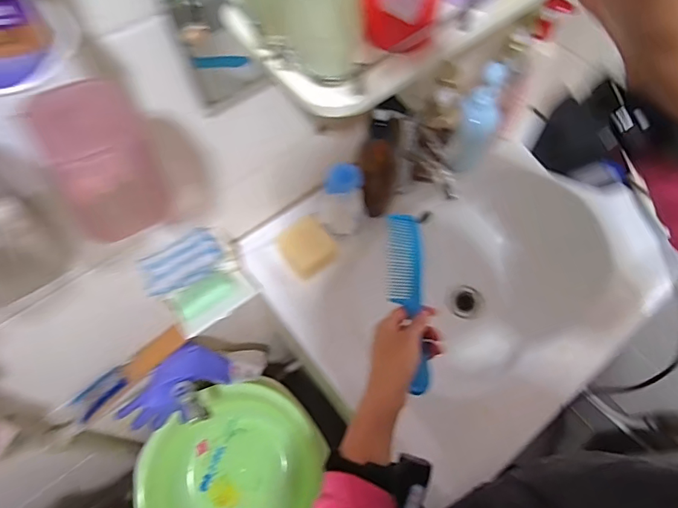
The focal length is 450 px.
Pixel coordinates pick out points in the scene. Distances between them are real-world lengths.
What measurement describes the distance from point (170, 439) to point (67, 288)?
1.611ft

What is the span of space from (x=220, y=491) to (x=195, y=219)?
2.094 feet

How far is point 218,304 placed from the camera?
651 millimetres

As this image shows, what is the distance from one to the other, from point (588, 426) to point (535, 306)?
80.4cm

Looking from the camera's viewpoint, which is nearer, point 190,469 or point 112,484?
point 190,469

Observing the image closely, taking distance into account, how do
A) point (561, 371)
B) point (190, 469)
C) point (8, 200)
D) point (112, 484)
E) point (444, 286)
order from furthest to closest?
point (112, 484), point (190, 469), point (444, 286), point (561, 371), point (8, 200)

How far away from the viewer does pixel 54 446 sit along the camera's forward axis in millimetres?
715

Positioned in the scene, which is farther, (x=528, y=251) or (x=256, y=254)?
(x=528, y=251)

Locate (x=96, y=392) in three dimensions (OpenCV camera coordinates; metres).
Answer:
(-0.386, 0.220, 0.743)

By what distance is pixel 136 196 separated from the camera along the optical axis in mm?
341

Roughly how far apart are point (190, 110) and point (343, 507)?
0.402m

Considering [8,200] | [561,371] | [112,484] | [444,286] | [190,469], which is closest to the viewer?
[8,200]

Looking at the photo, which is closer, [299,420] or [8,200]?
[8,200]

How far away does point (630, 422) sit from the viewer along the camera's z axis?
115.0 centimetres

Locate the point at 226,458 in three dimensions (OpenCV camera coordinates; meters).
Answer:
(-0.233, 0.427, 0.966)

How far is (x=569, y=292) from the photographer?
761 millimetres

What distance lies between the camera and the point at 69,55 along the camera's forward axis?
28.3 centimetres

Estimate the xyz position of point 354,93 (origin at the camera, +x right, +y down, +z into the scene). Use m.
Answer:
(0.016, -0.161, 0.444)

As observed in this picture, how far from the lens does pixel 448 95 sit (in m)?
0.658

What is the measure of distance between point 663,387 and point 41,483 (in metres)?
1.436

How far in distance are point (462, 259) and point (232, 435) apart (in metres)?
0.607

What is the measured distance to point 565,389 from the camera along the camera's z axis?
2.132 feet

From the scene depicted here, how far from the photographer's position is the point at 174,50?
16.15 inches
